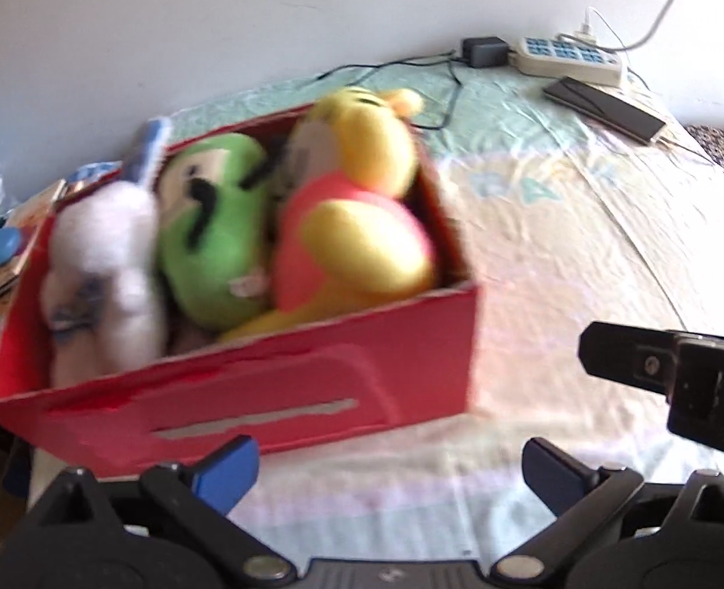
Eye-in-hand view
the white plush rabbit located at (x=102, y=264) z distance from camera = 20.0 cm
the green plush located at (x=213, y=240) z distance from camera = 21.0 cm
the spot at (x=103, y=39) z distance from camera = 51.3 cm
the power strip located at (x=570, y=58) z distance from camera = 50.6 cm
